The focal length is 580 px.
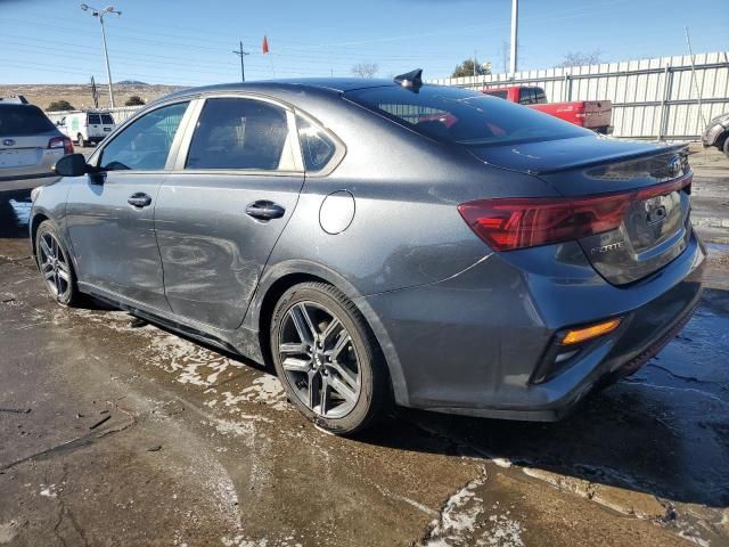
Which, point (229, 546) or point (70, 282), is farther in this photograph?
point (70, 282)

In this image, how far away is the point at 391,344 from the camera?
2426mm

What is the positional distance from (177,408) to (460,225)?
191 centimetres

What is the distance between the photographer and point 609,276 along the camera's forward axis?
2227mm

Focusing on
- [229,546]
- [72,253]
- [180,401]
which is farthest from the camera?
[72,253]

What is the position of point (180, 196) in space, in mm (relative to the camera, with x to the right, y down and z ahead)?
(-1048, -438, 3330)

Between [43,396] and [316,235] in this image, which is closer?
[316,235]

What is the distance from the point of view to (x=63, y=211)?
14.7ft

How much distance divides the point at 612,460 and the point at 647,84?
69.6 ft

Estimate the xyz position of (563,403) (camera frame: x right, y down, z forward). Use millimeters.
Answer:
(742, 487, 2184)

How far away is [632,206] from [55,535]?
8.42 feet

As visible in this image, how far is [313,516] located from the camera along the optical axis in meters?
2.29

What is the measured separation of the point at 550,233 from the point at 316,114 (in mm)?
1292

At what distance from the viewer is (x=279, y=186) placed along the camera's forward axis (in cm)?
282

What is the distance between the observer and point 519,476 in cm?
248

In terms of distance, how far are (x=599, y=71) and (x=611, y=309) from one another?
22.0 m

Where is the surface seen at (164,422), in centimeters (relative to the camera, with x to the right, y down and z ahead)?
(-104, 77, 303)

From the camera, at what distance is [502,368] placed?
2.21 meters

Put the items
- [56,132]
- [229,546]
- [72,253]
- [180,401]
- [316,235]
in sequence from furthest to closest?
[56,132] → [72,253] → [180,401] → [316,235] → [229,546]

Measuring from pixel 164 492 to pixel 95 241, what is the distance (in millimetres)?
2294

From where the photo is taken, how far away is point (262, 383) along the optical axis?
3445 millimetres

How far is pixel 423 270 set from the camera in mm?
2287

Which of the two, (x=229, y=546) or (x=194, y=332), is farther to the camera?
(x=194, y=332)
